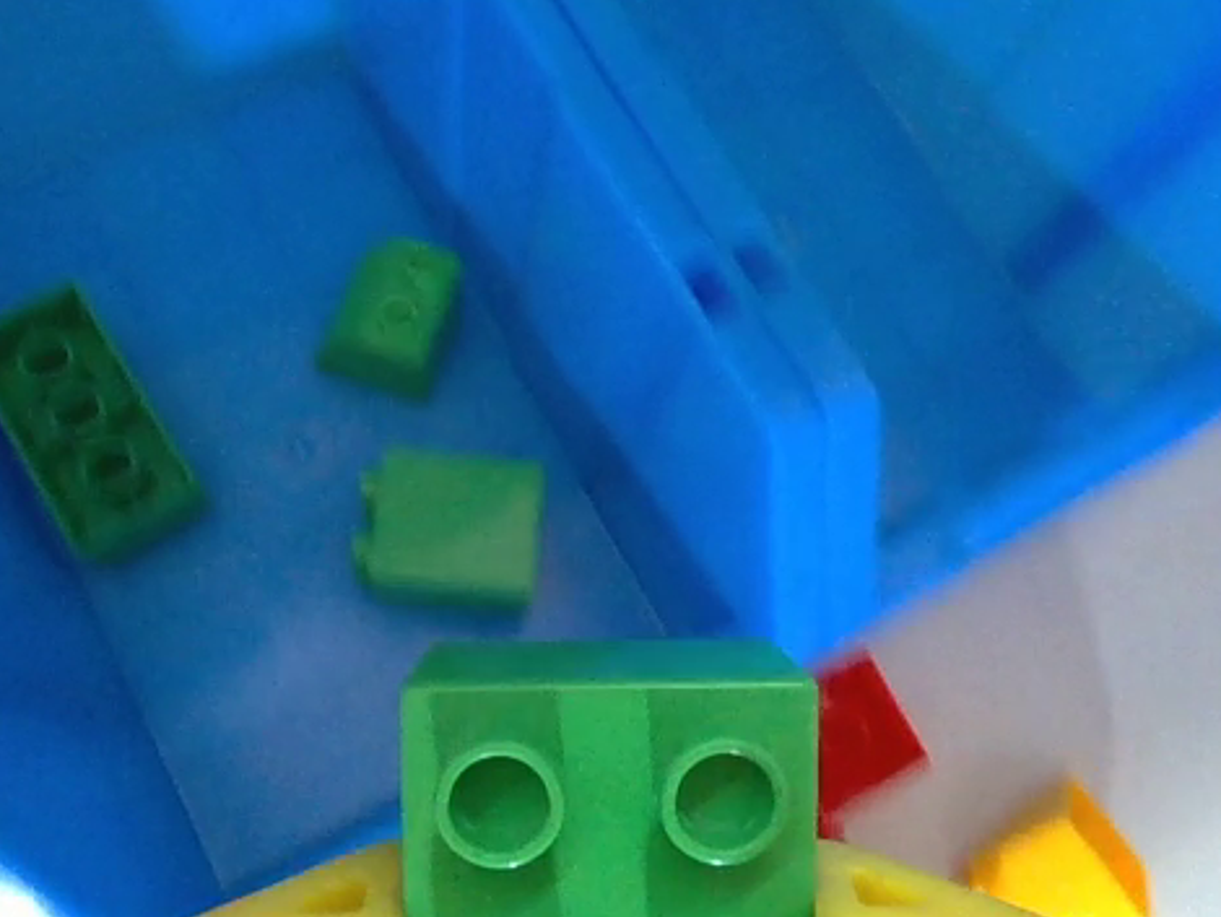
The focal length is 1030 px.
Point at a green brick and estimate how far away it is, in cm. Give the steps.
Pixel: (609, 796)
Edge pixels: (406, 893), (814, 893)
Apparent span = 814 - 406 = 408 px
Physical span ≈ 3.1 cm
Distance from the camera = focal length × physical span / apparent span = 1030 × 3.1 / 408 = 7.8 cm
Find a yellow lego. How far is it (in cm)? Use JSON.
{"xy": [1066, 866], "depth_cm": 24.2}
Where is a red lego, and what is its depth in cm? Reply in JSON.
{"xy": [868, 744], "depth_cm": 25.0}
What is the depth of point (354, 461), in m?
0.27
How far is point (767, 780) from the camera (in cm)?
7.8
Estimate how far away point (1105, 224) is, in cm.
27.4
